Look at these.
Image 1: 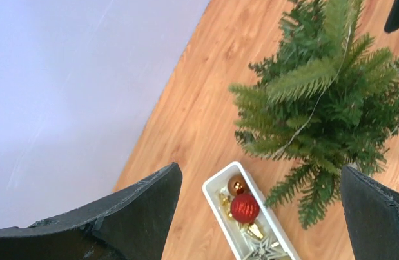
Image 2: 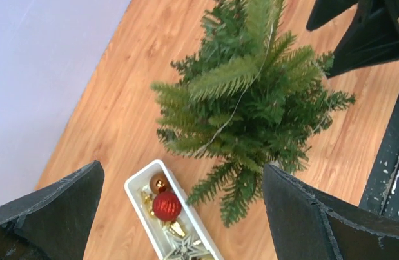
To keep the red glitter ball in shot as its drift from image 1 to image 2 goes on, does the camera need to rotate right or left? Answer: left
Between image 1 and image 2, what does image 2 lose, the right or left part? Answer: left
